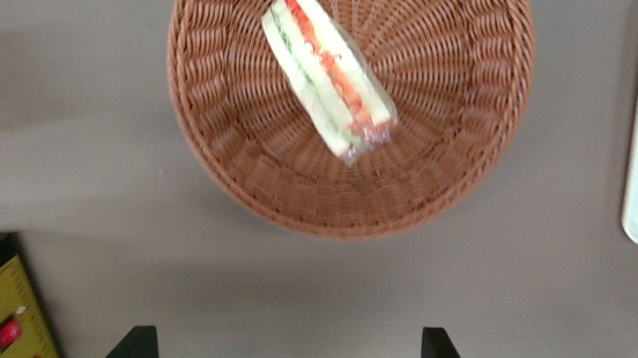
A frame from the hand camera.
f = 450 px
How far do I need to slide sideways to line up with the red button at (0, 335) (centimeters)? Number only. Count right as positive.
-30.5
How far do I need to slide sideways to line up with the sandwich at (326, 68) (centimeters)? Number only. Positive means right.
1.3
How far do I need to slide sideways to line up with the round reddish-brown wicker basket at (220, 172) (centimeters)? Number only. Use signs: + is right.
-8.0
Going 63 cm along the direction the fingers point: short of the red button at (0, 335) still?
No.
